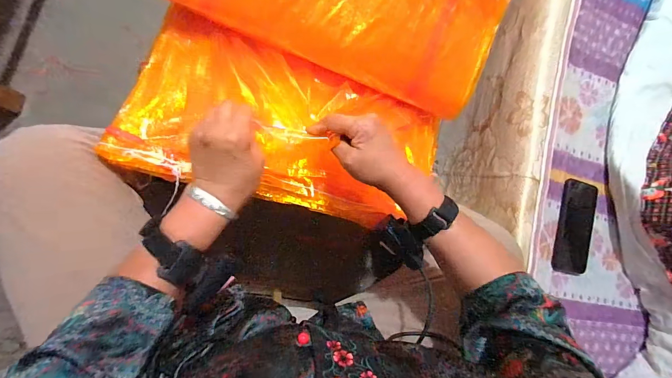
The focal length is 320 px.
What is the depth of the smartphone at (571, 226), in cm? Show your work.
Opposite edges: (582, 181), (567, 274)
True size parallel to the image plane ≈ 17.6 cm
Apparent size = √((582 - 567)² + (274 - 181)²) = 94 px
Depth = focal length · true size / apparent size = 320 · 17.6 / 94 = 59.9 cm
